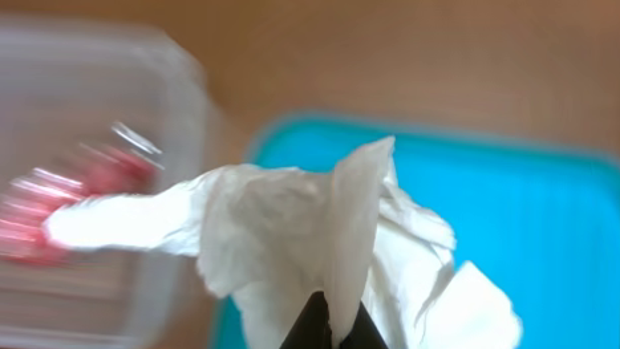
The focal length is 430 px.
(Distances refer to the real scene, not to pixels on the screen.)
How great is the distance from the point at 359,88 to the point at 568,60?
0.17 meters

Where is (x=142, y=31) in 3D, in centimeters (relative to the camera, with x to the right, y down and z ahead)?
(-14.3, -12.3, 37.4)

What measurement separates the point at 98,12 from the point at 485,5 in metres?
0.33

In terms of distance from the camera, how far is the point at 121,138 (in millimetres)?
359

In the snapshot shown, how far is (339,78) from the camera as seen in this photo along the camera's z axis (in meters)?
0.35

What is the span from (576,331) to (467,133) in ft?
0.53

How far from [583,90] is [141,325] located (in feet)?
1.17

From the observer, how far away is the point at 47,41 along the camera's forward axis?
0.917ft

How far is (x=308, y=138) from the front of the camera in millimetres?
340

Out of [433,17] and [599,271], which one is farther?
[433,17]

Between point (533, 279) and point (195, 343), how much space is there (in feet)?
0.83

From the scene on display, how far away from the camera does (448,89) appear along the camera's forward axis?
339mm

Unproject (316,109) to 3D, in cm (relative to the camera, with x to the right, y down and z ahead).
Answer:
(0.6, -5.3, 34.8)

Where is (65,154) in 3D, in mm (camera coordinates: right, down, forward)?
(-199, -17, 362)

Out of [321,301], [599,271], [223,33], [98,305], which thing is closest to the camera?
[321,301]

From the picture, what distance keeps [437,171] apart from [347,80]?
0.10 meters

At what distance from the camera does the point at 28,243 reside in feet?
1.15

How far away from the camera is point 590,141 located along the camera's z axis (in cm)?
32.1

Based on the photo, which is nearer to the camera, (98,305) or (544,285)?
(544,285)

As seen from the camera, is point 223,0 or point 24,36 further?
point 223,0

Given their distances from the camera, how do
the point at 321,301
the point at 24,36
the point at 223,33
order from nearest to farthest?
the point at 321,301, the point at 24,36, the point at 223,33

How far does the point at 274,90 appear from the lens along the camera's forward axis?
354 mm

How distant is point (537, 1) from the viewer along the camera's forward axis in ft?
1.13
